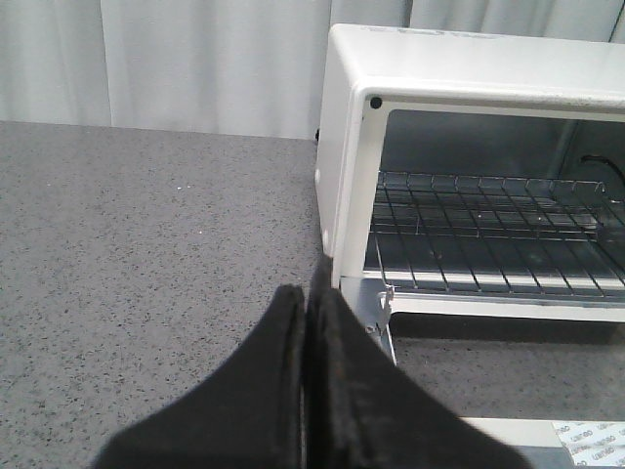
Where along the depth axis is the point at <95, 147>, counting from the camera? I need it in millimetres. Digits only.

668

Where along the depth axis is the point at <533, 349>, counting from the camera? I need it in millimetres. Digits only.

393

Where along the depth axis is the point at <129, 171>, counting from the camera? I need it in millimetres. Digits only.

616

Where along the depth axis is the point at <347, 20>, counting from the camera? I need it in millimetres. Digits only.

661

